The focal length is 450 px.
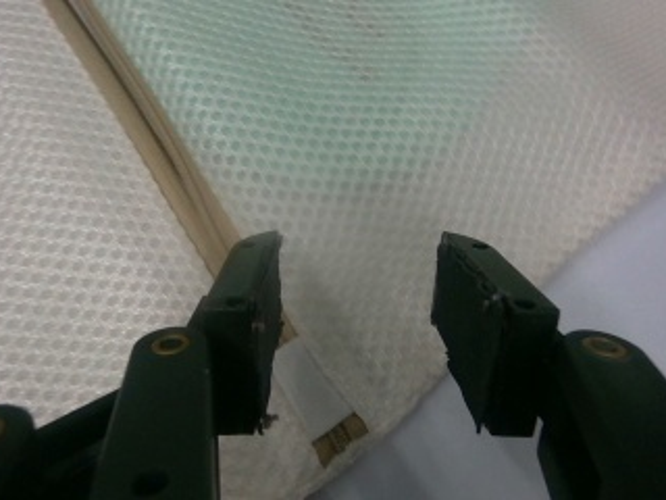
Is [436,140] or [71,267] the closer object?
[71,267]

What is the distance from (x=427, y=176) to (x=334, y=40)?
2.56 inches

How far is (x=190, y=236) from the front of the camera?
134mm

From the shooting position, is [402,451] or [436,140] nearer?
[402,451]

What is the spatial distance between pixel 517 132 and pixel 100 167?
0.14 meters

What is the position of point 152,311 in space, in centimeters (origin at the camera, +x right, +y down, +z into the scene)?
(-4.4, 1.5, 11.0)

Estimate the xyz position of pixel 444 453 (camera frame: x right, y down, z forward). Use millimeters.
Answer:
(30, 56, 125)

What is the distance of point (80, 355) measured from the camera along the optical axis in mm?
101

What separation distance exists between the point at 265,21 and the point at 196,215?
0.272ft

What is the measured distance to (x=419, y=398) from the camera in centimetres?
12.8

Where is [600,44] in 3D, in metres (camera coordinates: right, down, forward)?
(0.102, -0.078, 0.176)

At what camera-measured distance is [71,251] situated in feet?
0.42

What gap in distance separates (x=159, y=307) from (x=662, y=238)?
0.16 metres

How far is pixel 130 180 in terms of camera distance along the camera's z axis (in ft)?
0.46

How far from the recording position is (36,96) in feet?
0.48

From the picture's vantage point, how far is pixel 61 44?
15.5 centimetres

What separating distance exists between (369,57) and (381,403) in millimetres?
120

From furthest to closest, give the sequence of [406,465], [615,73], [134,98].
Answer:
[615,73], [134,98], [406,465]

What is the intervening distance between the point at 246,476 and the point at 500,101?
0.14m

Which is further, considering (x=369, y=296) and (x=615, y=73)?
(x=615, y=73)

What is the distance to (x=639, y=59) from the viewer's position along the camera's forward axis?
176 mm

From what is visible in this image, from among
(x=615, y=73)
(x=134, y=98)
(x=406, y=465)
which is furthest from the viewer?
(x=615, y=73)

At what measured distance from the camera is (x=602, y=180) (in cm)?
15.5
